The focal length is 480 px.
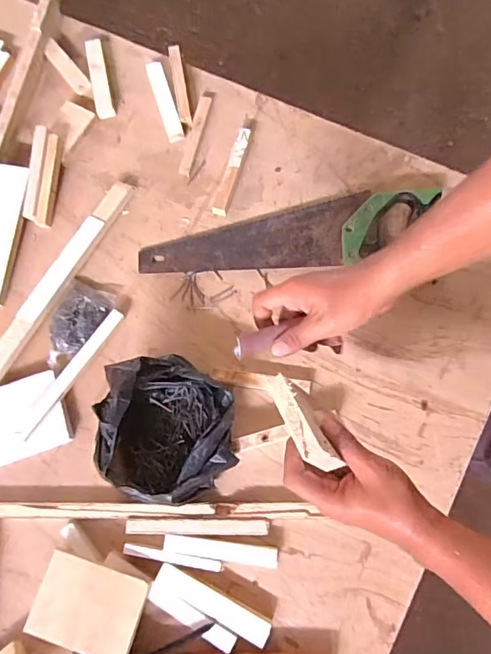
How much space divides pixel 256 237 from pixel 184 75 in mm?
287

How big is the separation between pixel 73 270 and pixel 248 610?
51.4 cm

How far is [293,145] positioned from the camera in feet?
2.45

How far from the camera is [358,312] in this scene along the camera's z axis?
0.46 metres

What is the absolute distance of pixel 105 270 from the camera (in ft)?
2.35

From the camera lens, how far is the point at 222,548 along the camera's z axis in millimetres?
599

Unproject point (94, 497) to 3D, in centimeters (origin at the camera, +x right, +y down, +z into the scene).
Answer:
(-19.6, 22.2, 63.1)

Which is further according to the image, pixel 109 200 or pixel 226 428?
pixel 109 200

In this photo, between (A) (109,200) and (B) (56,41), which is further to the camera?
(B) (56,41)

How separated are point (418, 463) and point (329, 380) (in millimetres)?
152

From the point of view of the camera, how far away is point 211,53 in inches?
63.45

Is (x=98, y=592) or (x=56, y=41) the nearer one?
(x=98, y=592)

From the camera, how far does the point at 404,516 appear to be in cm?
42.9

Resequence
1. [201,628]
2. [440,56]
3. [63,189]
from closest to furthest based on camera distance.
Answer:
[201,628], [63,189], [440,56]

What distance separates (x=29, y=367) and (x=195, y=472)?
0.954 feet

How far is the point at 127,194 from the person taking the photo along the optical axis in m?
0.73

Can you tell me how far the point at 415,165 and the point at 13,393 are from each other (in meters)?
0.66

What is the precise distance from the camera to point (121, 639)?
0.55m

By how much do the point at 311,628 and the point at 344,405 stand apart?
269 millimetres

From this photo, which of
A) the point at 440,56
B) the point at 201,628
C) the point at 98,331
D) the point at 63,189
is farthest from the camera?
the point at 440,56

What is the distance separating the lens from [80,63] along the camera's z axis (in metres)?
0.78

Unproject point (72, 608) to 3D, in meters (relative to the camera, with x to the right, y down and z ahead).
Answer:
(-0.205, 0.333, 0.573)

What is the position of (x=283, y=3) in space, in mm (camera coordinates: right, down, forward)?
(124, -1056, 1581)
